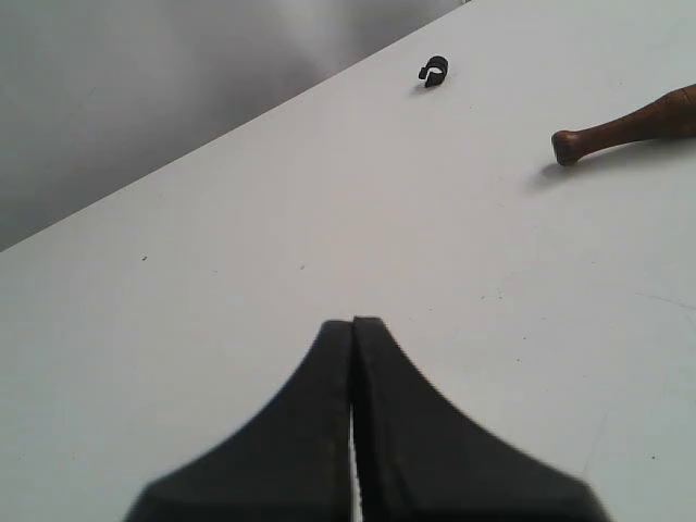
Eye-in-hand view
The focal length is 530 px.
Q1. For this image, determine the depth of the spot at pixel (506, 67). Answer in a sentence.
A1. The estimated depth of the spot at pixel (506, 67) from the camera is 48.9 centimeters.

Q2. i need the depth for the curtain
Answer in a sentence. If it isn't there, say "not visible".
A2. not visible

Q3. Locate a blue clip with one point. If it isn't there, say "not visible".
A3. not visible

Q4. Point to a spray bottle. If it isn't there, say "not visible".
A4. not visible

